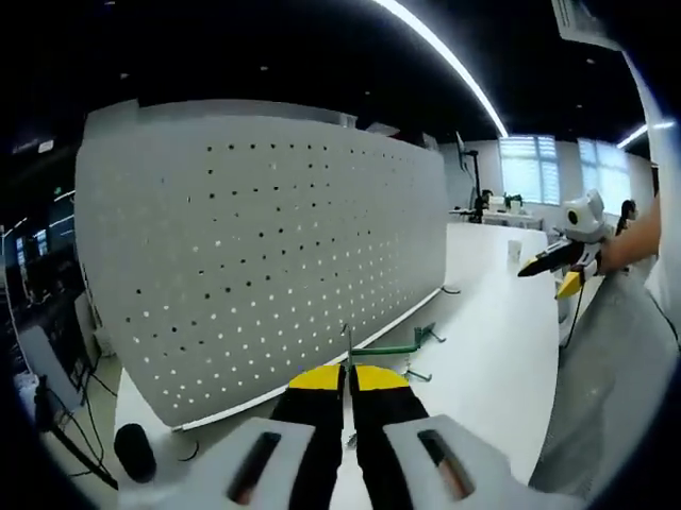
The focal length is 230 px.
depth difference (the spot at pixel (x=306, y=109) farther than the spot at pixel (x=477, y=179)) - 83.5 cm.
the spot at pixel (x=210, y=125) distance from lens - 17.8 cm.
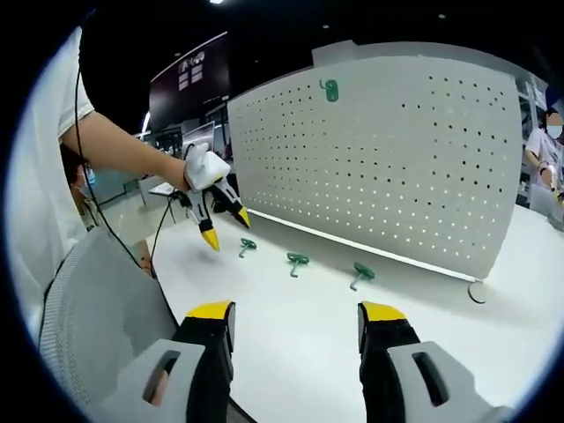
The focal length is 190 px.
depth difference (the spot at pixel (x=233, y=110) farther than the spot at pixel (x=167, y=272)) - 14.7 cm.
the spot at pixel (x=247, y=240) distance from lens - 41.0 cm.
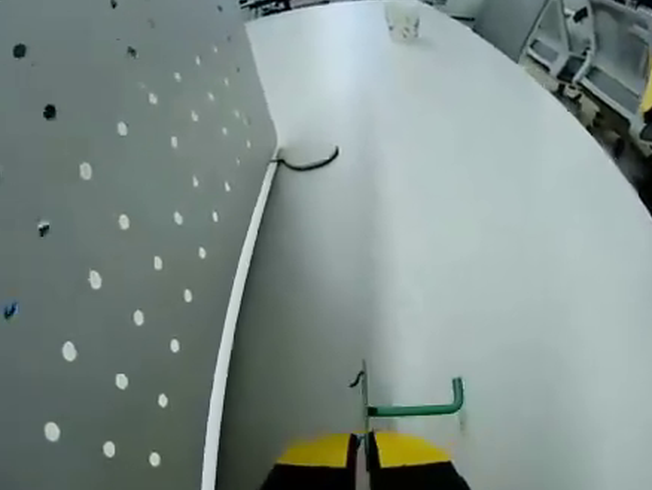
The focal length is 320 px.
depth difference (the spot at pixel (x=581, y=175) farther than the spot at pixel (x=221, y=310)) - 4.7 cm.
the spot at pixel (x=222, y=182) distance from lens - 18.2 cm.
